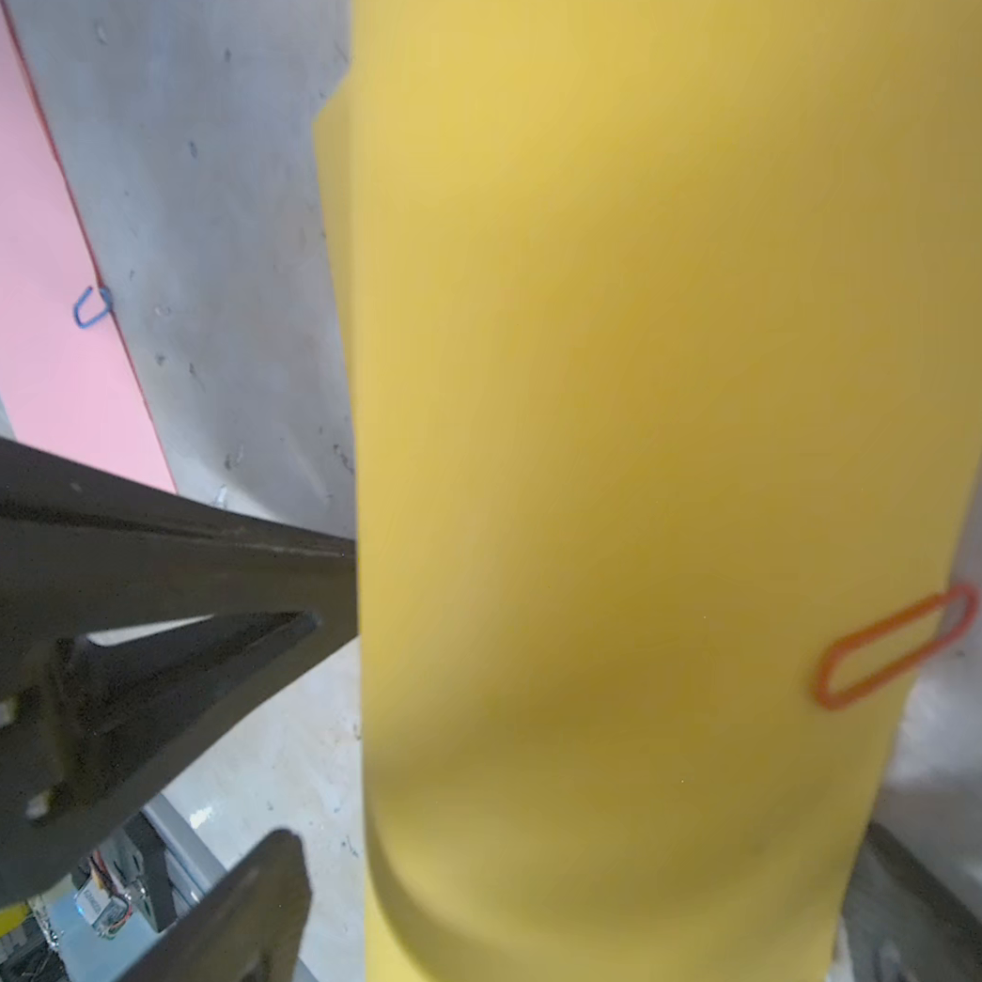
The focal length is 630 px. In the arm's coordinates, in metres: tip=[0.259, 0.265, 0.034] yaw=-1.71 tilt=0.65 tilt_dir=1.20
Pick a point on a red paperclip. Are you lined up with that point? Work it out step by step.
Red paperclip: at (943, 600)
Going straight down, the gripper lands at: (659, 750)
Offset right in the image ~ 0.039 m
Offset up in the image ~ 0.041 m
Image right, in the arm's axes = (cos(yaw), sin(yaw)) = (cos(-1.71), sin(-1.71)) = (-0.139, -0.990)
Image up, in the arm's axes = (-sin(yaw), cos(yaw)) = (0.990, -0.139)
Move = offset right * image right + offset up * image up = 0.039 * (-0.139, -0.990) + 0.041 * (0.990, -0.139) = (0.035, -0.044) m
Goal = tip + move = (0.259, 0.265) + (0.035, -0.044) = (0.294, 0.221) m
Length of the move = sqrt(0.035**2 + (-0.044)**2) = 0.056 m
Lined up (within 0.02 m)? 0.056 >= 0.02, so no
